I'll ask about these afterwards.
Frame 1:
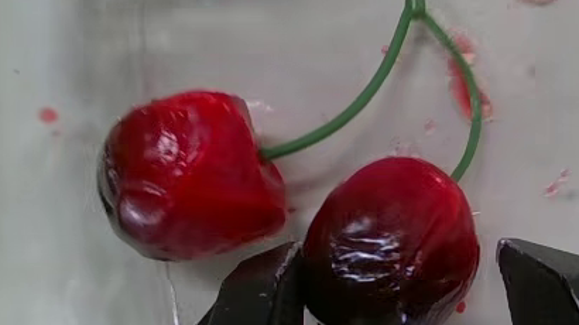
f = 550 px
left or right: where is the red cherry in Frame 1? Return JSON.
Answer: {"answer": "left"}
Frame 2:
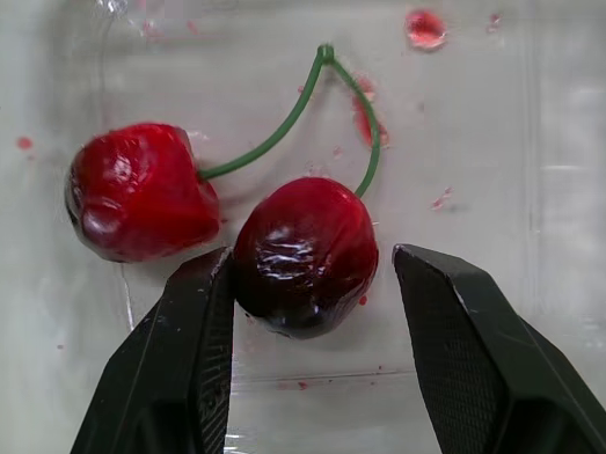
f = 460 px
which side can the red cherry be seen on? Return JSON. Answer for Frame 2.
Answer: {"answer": "left"}
